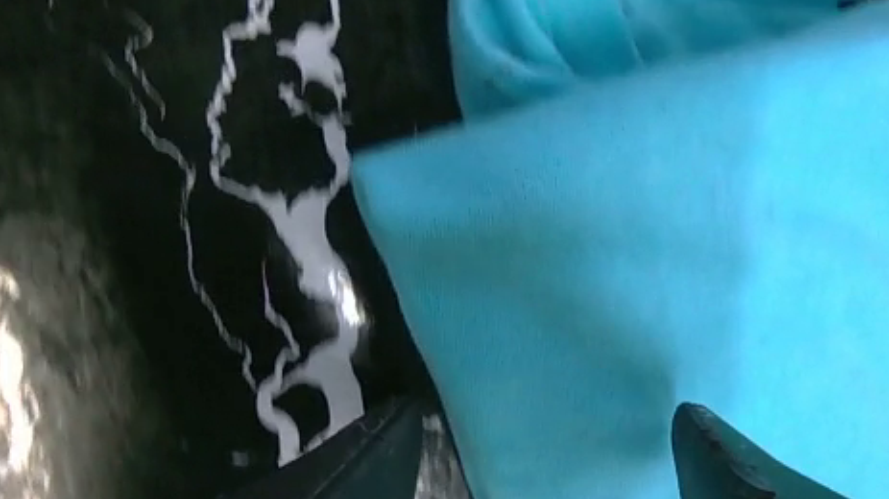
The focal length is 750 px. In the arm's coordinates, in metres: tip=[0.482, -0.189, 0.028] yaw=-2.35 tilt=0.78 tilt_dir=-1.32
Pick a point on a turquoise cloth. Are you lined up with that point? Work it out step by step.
Turquoise cloth: at (853, 231)
Where the gripper would land if lowered vertically: (546, 426)
Offset right in the picture ≈ 0.067 m
Offset up in the picture ≈ 0.038 m
Picture right, in the arm's axes = (cos(yaw), sin(yaw)) = (cos(-2.35), sin(-2.35)) = (-0.703, -0.711)
Picture up, in the arm's axes = (-sin(yaw), cos(yaw)) = (0.711, -0.703)
Move = offset right × picture right + offset up × picture up = 0.067 × (-0.703, -0.711) + 0.038 × (0.711, -0.703) = (-0.020, -0.074) m
Goal = tip + move = (0.482, -0.189) + (-0.020, -0.074) = (0.462, -0.263) m
Distance to move = √((-0.020)² + (-0.074)²) = 0.077 m
Lined up (within 0.02 m)? 0.077 ≥ 0.02, so no
